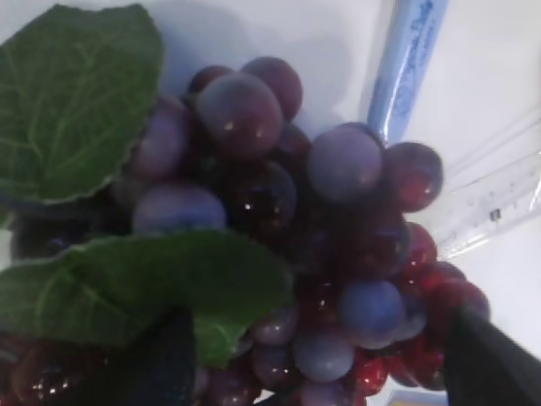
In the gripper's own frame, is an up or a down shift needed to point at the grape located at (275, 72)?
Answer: up
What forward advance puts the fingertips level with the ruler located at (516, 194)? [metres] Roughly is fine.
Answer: 0.10 metres
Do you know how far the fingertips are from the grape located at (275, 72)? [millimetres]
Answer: 69 millimetres
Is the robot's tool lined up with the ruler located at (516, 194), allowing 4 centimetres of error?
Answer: no
